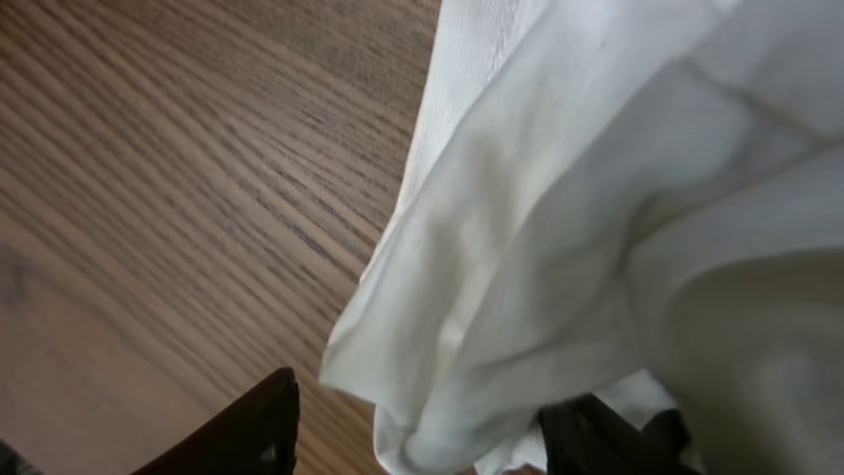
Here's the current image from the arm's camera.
Question: Which side would I find the white fabric at pixel (613,239) on relative to my fingers, left or right?
Answer: Looks like right.

Question: From this vantage point, how far off is the white fabric at pixel (613,239)?
Answer: Roughly 8.3 cm from the viewpoint.

Question: In the end effector frame, what up/down move lines me up with the white fabric at pixel (613,239)?
Answer: Moving 3.6 cm up aligns it.

